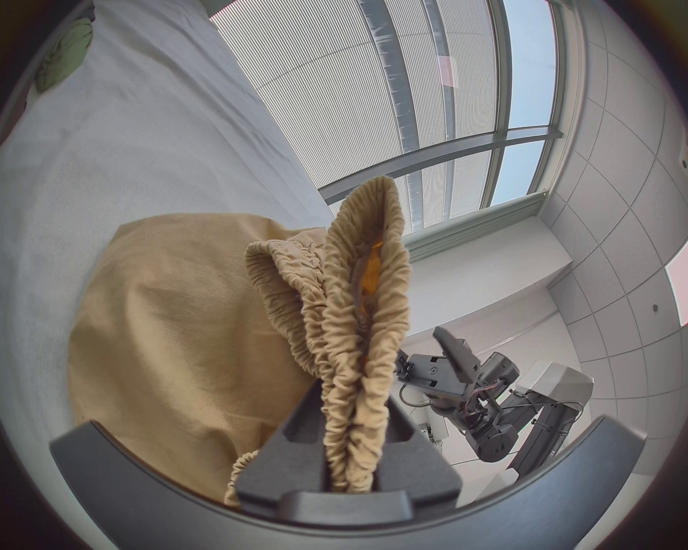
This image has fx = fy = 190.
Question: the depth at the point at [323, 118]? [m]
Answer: About 0.917 meters

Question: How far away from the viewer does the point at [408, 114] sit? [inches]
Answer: About 38.1 inches

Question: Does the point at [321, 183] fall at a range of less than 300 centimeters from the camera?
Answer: Yes

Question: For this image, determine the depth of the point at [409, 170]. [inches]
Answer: About 47.6 inches

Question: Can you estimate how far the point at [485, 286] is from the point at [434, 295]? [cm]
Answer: About 58.3 centimeters

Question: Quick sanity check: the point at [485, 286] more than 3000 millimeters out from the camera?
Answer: No

